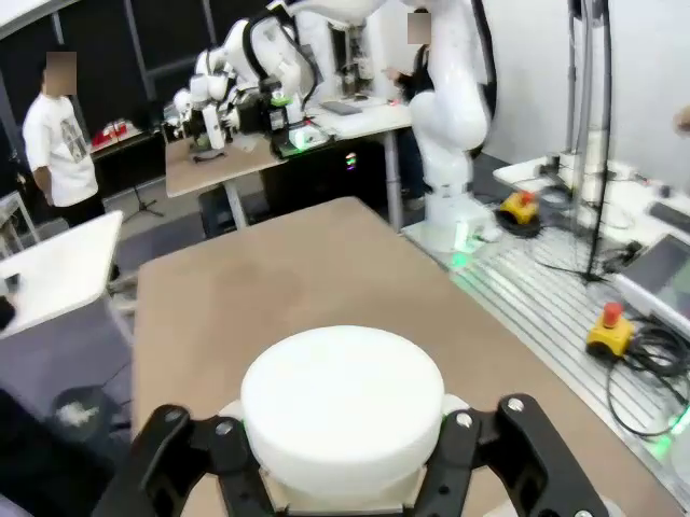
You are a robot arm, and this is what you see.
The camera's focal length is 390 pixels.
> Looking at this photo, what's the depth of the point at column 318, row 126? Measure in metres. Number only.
2.054
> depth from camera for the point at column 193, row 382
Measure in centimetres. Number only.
56.6
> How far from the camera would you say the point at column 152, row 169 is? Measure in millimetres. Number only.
4065
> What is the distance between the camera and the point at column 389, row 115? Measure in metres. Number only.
2.127
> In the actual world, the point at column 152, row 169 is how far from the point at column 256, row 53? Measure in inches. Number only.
160.1
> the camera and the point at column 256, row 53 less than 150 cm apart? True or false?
true
